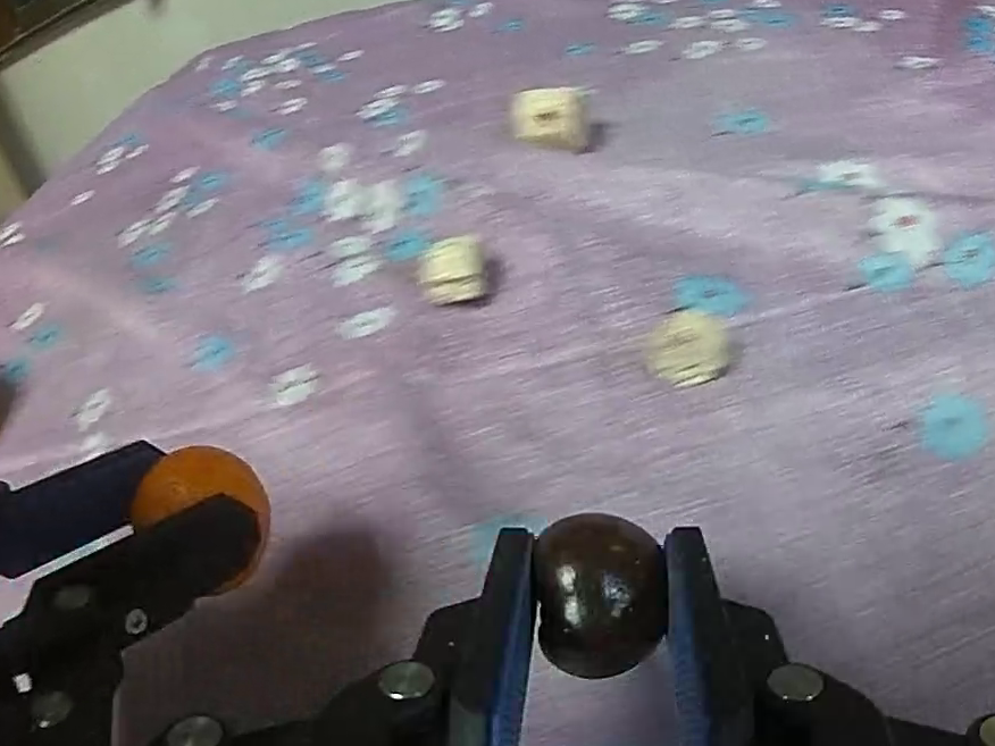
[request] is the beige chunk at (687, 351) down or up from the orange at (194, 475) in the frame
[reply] up
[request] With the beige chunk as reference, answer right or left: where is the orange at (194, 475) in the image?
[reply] left
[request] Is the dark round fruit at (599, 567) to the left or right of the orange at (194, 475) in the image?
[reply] right
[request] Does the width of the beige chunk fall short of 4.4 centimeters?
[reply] yes
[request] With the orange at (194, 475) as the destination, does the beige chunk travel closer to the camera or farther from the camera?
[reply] closer
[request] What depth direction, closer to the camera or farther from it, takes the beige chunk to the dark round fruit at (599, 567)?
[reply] closer
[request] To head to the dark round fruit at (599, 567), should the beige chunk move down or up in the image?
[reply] down
